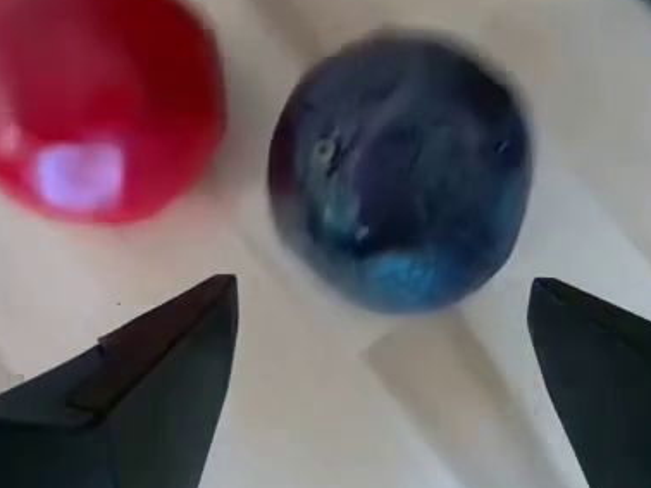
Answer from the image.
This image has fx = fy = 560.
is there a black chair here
Nope.
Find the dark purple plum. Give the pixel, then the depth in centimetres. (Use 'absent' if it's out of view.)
(396, 166), 11.0 cm
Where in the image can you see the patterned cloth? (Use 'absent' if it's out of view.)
absent
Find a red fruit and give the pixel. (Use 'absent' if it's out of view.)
(73, 81)
